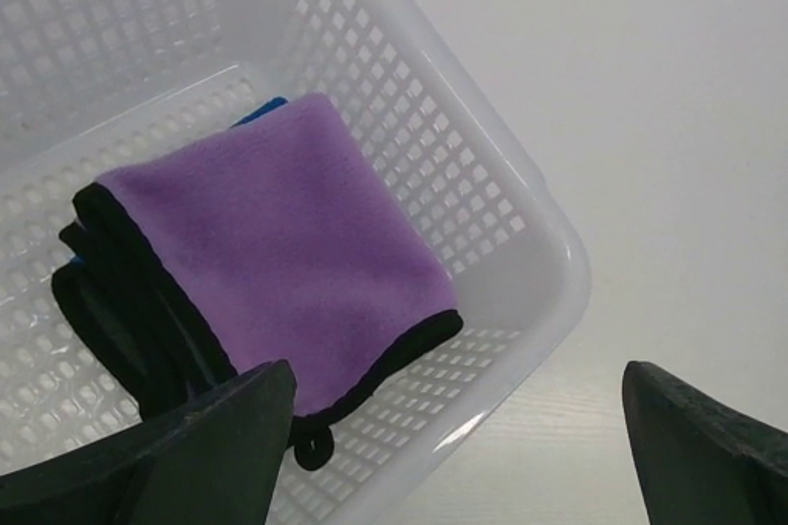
Are my finger tips less than 2.9 inches off from the purple towel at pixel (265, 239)? Return JSON.
=> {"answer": false}
depth of the white perforated basket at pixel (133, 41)
(in inches) Return JSON.
=> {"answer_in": 11.5}
From the wrist camera view, is the white perforated basket on the gripper's left side? Return JSON.
=> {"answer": true}
